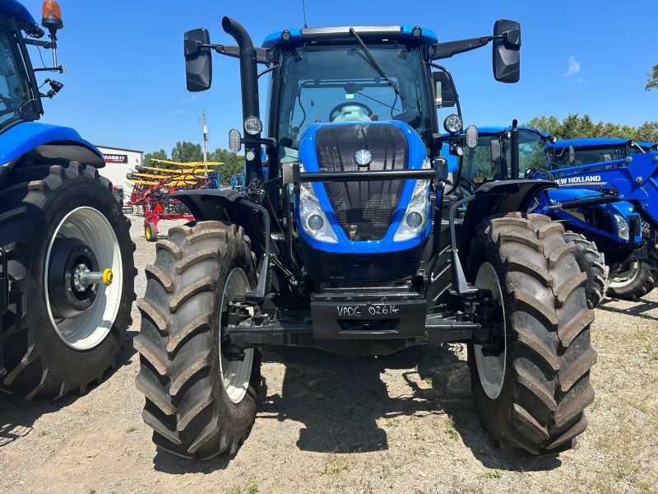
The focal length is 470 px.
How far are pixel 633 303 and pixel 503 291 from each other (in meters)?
4.82

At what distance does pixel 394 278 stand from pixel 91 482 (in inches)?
78.4

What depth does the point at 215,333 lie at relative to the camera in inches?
101

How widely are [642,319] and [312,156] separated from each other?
465cm

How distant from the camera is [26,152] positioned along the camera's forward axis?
349cm

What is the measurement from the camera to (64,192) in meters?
3.48

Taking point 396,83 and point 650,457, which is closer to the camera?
point 650,457

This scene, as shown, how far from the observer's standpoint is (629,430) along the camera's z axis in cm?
294

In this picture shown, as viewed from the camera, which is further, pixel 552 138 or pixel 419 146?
pixel 552 138

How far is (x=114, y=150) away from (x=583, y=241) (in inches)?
2352

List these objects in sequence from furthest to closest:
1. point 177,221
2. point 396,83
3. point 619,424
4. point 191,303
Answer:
1. point 177,221
2. point 396,83
3. point 619,424
4. point 191,303

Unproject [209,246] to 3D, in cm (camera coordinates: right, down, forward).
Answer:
(-69, 0, 272)

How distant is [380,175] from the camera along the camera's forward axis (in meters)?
2.54

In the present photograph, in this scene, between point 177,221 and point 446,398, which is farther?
point 177,221

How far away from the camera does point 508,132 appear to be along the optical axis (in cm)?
790

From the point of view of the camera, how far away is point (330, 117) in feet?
12.6

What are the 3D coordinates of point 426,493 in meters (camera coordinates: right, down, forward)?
(0.49, 1.25, 2.40)

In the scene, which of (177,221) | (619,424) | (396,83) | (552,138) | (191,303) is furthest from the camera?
(177,221)

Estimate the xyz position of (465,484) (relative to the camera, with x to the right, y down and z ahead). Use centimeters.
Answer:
(71, 123, 246)

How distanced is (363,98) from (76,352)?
2934 mm

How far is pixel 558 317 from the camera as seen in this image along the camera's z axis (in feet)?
7.92

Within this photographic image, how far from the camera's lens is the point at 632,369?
3.88m

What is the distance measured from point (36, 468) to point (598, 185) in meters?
7.13
